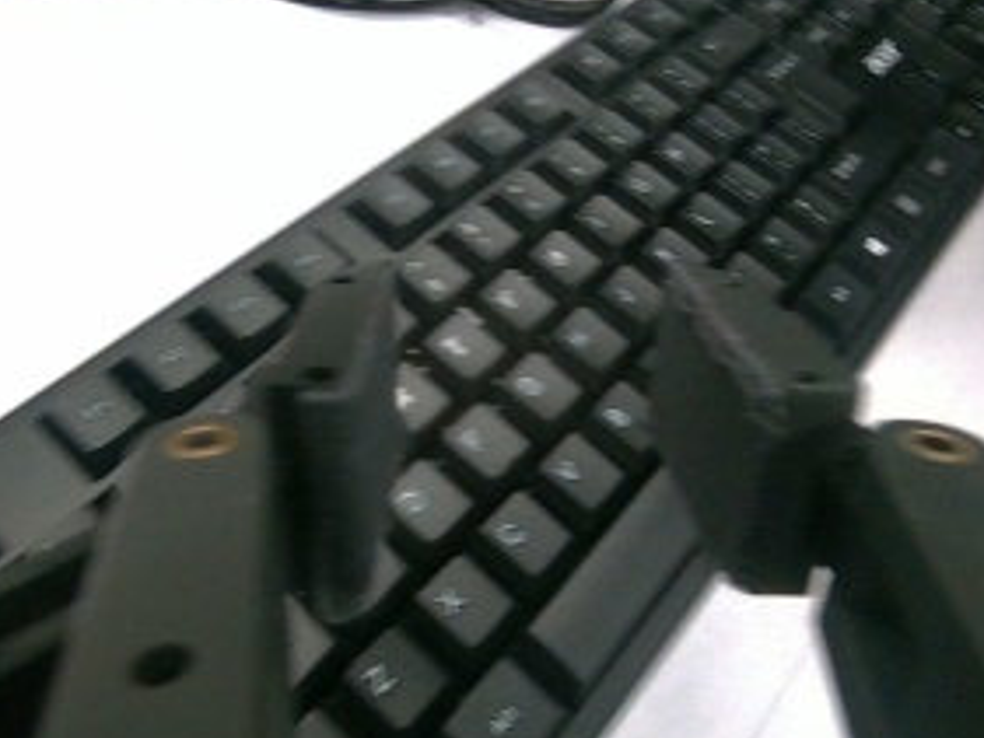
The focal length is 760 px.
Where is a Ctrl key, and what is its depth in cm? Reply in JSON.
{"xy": [499, 732], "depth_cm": 13.4}
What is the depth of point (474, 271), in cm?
18.5
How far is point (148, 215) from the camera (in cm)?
20.2
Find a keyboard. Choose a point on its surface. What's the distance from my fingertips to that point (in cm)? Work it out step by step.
Where the fingertips would meet: pixel (510, 362), depth ~ 10.8 cm
Keyboard: pixel (768, 131), depth ~ 23.1 cm
Forward = object depth - fingertip depth = 23.1 - 10.8 = 12.3 cm
Right of the fingertips ~ 8.4 cm
Down from the fingertips ~ -7.6 cm
Total distance = sqrt(forward**2 + right**2 + down**2) = sqrt(12.3**2 + 8.4**2 + (-7.6)**2) = 16.7 cm
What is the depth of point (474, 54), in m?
0.258
